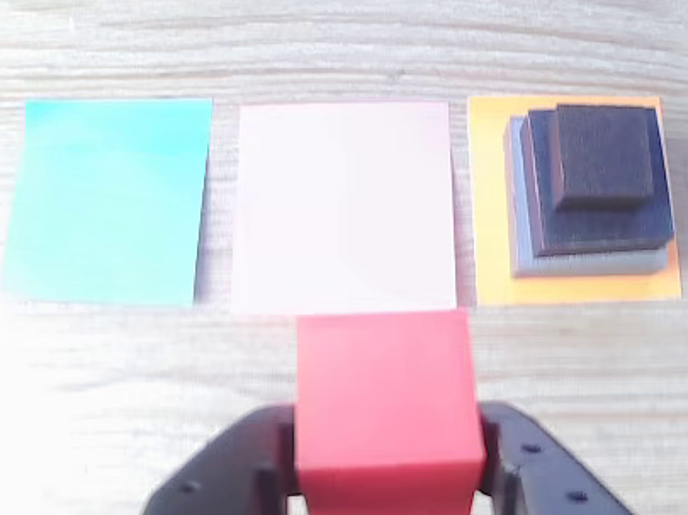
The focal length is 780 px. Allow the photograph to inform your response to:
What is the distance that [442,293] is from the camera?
31.1 centimetres

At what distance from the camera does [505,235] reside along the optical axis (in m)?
0.315

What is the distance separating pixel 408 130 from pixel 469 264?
65mm

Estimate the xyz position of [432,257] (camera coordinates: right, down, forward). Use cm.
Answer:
(3.6, 0.0, 31.6)

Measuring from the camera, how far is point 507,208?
317mm

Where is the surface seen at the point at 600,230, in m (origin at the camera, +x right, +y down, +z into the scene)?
(0.095, -0.009, 0.275)

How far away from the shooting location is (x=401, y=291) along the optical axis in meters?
0.314

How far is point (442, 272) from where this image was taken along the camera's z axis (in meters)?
0.314

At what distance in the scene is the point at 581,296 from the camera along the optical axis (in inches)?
12.09

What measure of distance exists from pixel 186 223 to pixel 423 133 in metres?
0.108

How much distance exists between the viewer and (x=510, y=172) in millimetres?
311

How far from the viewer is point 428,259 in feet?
1.036
